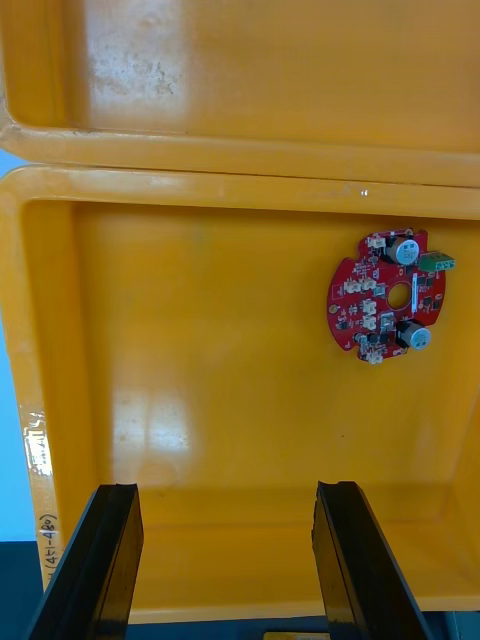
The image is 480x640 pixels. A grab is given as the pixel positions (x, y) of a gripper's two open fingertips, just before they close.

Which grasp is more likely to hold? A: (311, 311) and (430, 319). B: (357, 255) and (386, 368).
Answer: A

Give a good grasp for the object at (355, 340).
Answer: [[311, 304], [430, 324]]

